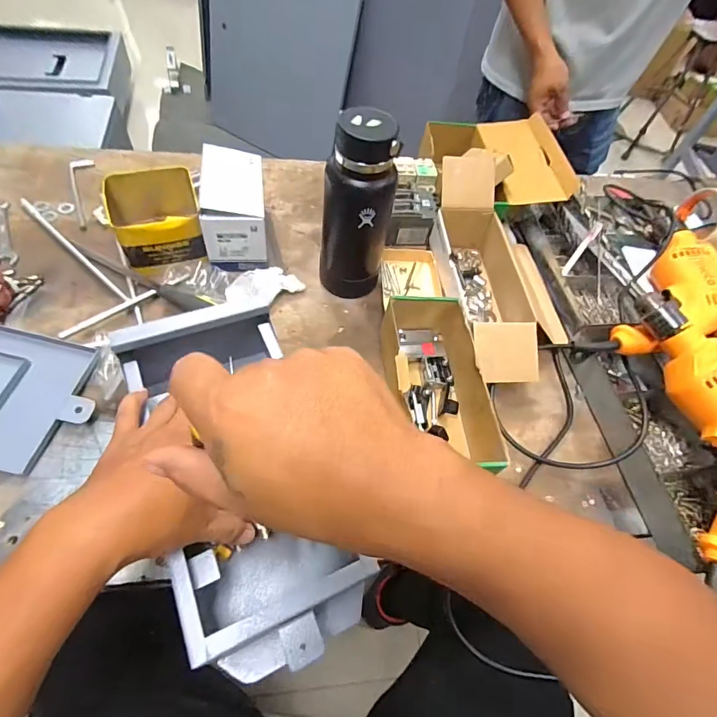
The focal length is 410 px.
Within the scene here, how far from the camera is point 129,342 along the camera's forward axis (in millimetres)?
408

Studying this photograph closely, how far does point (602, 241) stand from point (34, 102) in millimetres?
1695

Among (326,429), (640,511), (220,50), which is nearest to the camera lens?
(326,429)

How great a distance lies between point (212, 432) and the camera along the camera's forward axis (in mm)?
180

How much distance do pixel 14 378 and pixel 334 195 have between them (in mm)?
430

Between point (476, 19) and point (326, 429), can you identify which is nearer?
point (326, 429)

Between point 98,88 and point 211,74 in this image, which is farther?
point 211,74

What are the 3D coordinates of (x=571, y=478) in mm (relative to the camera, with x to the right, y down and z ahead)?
(266, 150, 512)

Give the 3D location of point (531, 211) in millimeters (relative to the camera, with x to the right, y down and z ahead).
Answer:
(299, -254, 706)

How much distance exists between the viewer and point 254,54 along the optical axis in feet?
5.721

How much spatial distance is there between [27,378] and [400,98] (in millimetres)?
1852

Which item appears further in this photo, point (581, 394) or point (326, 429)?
point (581, 394)

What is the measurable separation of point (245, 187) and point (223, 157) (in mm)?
61

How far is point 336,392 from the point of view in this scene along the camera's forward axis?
0.641 feet

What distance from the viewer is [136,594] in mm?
490

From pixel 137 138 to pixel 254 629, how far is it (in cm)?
273.7

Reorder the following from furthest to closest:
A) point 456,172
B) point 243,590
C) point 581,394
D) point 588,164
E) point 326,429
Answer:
point 588,164
point 456,172
point 581,394
point 243,590
point 326,429

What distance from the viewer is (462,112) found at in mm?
1721

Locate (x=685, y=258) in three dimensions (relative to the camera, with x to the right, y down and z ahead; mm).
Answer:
(475, -145, 594)

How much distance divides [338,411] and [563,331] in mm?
526

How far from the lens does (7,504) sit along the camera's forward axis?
0.413 metres

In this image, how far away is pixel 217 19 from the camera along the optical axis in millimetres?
1640

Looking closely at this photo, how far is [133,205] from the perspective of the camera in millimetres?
624
